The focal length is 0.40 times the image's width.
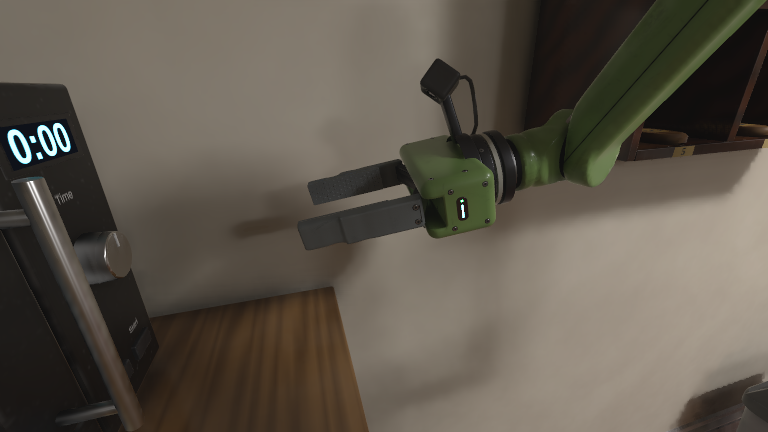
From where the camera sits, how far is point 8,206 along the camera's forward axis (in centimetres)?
19.5

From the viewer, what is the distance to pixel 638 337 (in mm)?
779

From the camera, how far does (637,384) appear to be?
857 mm

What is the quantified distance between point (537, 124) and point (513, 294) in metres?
0.317

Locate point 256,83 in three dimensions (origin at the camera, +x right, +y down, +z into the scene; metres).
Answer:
(-0.147, -0.153, 0.374)

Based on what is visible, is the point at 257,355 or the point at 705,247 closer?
the point at 257,355

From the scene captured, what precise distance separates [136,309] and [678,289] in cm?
103.0

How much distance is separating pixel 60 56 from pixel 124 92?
0.057m

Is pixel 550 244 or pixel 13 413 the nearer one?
pixel 13 413

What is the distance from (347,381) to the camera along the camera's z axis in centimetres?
33.3

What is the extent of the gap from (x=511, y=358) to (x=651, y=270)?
36.1 cm

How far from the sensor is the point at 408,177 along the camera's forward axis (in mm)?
293

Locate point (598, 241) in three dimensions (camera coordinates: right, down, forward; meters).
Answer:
(0.413, 0.049, 0.623)

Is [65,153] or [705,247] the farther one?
[705,247]

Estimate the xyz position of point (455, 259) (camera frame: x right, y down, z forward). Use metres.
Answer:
(0.120, 0.073, 0.543)

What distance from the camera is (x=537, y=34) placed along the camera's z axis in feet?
1.447

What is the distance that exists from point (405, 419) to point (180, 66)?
697mm

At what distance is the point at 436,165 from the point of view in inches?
9.73

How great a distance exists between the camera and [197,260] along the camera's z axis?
0.427 metres

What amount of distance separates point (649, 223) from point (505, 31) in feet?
1.635

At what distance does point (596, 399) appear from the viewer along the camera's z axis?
82.7cm

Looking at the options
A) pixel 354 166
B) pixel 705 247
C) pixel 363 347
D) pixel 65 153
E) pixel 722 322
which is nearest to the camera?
pixel 65 153

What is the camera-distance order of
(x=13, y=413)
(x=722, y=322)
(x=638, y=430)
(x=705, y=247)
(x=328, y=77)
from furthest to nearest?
(x=638, y=430) → (x=722, y=322) → (x=705, y=247) → (x=328, y=77) → (x=13, y=413)
